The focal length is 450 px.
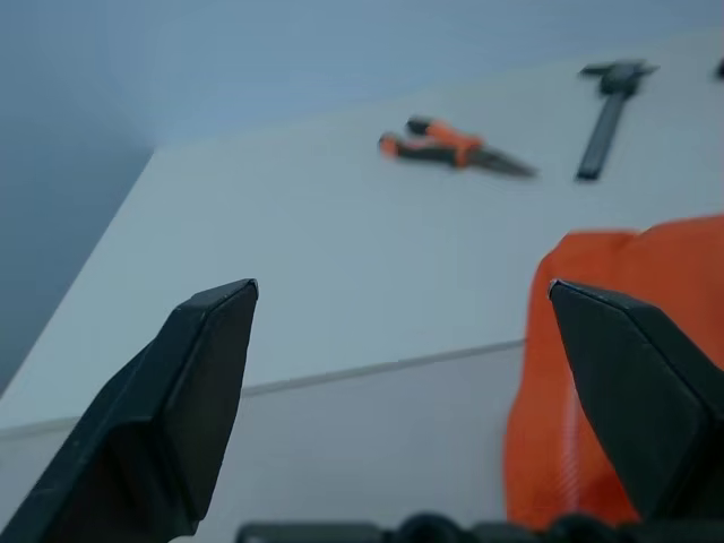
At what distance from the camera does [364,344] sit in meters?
0.273

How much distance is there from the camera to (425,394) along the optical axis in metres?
0.236

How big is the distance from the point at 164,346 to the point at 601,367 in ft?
0.256

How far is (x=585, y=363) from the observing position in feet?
0.296

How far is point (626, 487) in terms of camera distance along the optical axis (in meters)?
0.076

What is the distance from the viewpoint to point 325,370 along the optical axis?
26.3 cm

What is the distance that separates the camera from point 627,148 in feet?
1.214

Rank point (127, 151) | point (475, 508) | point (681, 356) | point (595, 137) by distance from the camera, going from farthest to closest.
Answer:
point (127, 151) > point (595, 137) > point (475, 508) > point (681, 356)

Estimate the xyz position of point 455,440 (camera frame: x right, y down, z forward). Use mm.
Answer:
(45, 80, 212)

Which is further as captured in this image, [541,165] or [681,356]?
[541,165]

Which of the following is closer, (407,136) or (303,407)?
(303,407)

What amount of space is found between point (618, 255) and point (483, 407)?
0.387ft

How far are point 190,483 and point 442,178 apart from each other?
0.361 meters

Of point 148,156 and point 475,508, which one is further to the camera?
point 148,156

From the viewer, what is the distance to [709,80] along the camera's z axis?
1.403 feet

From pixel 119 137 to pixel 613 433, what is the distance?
60.6 centimetres

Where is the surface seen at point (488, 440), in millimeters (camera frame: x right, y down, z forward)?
(60, 79, 209)

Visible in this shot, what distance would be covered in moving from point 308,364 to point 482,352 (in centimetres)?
10.2

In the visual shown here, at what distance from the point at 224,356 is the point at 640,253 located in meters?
0.242

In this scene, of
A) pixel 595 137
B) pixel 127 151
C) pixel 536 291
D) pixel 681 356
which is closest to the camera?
pixel 681 356

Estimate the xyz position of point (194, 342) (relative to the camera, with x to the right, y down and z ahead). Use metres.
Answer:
(-0.026, 0.011, 0.070)

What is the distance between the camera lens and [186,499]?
68mm

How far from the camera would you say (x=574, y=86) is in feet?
1.579
